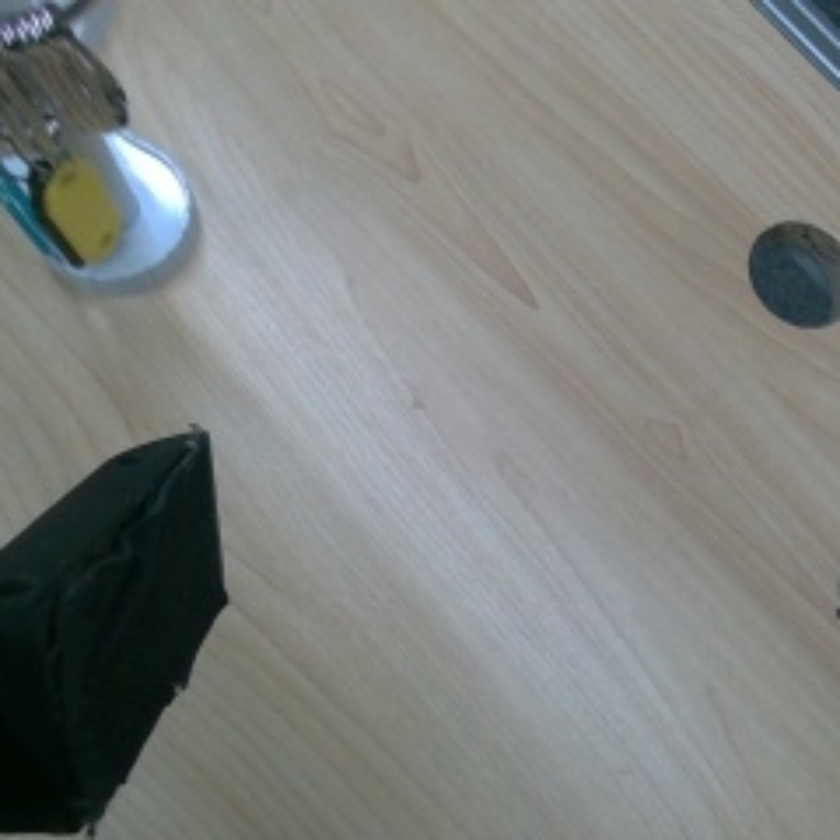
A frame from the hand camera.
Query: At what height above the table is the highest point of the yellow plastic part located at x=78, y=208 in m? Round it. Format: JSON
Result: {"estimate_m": 0.07}
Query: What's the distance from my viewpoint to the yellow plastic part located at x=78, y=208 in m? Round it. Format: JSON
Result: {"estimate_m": 0.24}
